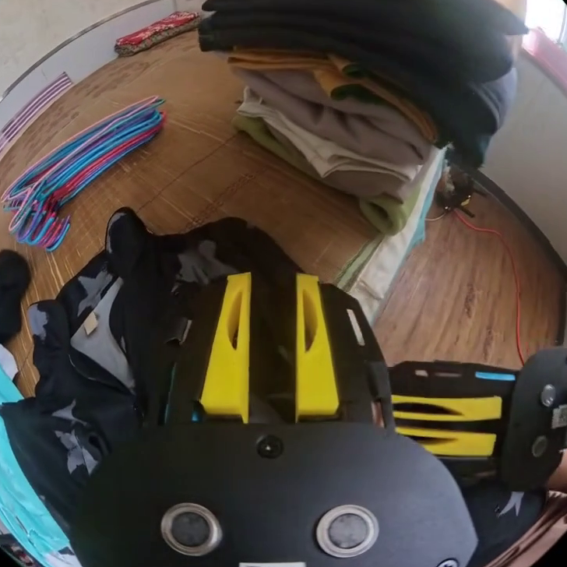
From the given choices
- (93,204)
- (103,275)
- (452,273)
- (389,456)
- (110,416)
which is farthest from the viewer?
(452,273)

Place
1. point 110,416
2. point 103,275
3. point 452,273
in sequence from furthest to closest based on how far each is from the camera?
point 452,273 → point 103,275 → point 110,416

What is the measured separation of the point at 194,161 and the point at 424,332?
992 mm

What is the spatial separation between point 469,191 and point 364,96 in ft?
4.332

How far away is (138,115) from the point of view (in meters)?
0.255

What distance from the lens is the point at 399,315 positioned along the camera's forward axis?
2.749 feet

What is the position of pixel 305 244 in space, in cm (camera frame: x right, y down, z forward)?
(2.7, -4.8, 26.3)

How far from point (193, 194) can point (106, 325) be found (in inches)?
8.41

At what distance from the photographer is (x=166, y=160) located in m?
0.319

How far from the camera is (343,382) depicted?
0.225 feet

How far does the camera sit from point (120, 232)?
216 millimetres

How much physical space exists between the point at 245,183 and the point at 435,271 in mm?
981

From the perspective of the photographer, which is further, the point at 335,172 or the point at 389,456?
the point at 335,172

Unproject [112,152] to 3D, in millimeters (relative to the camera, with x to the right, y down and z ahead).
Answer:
(-321, -243, 290)

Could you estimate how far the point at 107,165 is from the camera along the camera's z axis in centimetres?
31.3

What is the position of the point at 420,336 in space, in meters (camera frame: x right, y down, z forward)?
(0.573, 0.228, 0.809)

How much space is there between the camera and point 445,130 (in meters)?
0.131

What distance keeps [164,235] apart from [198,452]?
25.8 centimetres

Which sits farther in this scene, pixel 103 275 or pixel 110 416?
pixel 103 275

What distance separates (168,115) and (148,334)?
1.604ft

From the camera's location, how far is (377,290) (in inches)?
9.62

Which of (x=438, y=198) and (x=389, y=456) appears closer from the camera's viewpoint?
(x=389, y=456)

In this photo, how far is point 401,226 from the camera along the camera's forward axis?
0.250 meters
